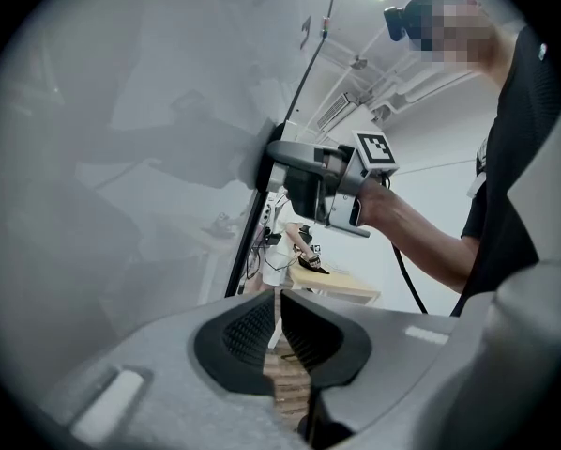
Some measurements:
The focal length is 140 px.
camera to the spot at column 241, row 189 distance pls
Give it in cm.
17.2 cm
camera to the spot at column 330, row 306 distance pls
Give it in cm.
7.3 cm
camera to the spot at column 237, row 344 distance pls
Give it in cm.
6.4 cm
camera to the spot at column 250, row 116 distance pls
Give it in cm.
11.6 cm
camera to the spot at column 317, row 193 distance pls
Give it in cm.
22.4 cm
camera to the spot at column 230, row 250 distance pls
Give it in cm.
21.5 cm
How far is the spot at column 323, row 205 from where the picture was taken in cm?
19.5 cm
